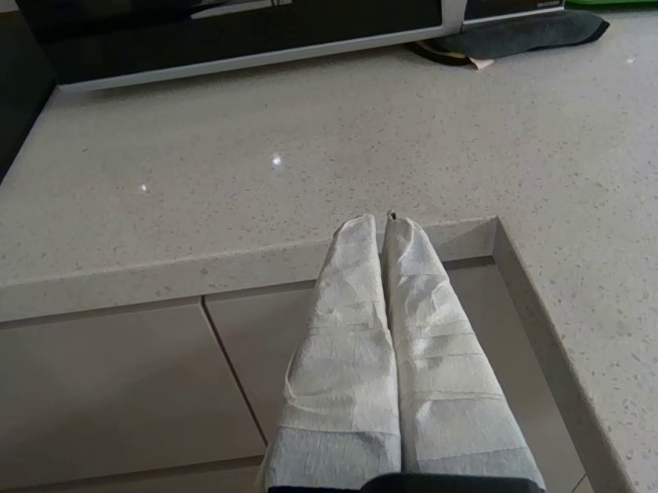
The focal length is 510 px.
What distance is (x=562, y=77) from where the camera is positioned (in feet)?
1.499

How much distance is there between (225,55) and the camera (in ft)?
1.533

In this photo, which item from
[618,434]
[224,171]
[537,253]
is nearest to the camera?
[618,434]

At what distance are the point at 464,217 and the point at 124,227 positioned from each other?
0.812 ft

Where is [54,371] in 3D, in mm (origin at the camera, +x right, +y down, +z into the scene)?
(-209, 95, 377)

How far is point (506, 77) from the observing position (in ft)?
1.541

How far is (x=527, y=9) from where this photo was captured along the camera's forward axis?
0.480 metres

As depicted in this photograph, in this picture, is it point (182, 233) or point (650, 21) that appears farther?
point (650, 21)

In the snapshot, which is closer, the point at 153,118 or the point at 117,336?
the point at 117,336

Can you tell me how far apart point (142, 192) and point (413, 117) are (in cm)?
23.5

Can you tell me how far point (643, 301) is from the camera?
0.936 ft

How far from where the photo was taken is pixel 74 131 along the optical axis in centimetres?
48.2

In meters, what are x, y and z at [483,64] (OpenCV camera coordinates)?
(0.148, -0.174, 0.487)

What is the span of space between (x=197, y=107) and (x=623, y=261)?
1.259 ft

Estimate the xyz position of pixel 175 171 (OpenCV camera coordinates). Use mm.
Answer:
(-129, -62, 420)

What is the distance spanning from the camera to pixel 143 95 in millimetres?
511

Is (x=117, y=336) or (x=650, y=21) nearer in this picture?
(x=117, y=336)

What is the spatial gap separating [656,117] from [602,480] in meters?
0.299

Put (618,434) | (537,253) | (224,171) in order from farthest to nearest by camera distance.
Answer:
(224,171) > (537,253) > (618,434)

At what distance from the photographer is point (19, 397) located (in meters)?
0.394

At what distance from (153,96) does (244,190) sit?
0.633ft

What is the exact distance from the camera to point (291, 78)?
0.507 m

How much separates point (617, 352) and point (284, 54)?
1.215 ft
